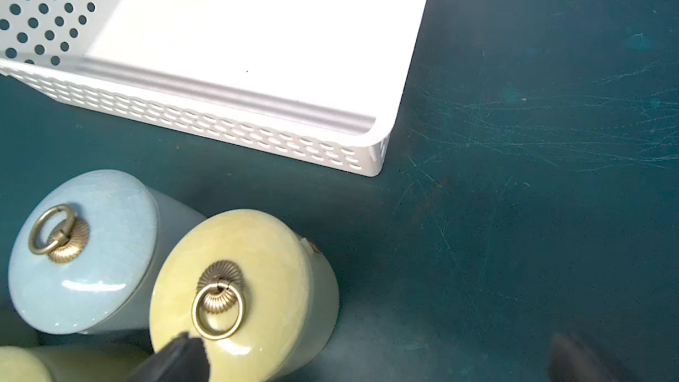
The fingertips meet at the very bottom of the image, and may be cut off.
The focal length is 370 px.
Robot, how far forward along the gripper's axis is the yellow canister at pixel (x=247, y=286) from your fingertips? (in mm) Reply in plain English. The remaining forward travel before the fingers are even with the yellow canister at pixel (x=247, y=286) is 72 mm.
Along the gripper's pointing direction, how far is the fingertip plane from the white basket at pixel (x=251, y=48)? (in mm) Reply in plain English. To be level with the white basket at pixel (x=251, y=48), the gripper must still advance 295 mm.
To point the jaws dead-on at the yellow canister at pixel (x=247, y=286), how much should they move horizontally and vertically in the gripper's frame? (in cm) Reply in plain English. The alignment correction needed for the yellow canister at pixel (x=247, y=286) in gripper coordinates is 6.1 cm to the left and 4.7 cm down.
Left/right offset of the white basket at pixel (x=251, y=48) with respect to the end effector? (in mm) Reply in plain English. The lateral shift required before the jaws line up with the white basket at pixel (x=251, y=48) is 117 mm to the left.
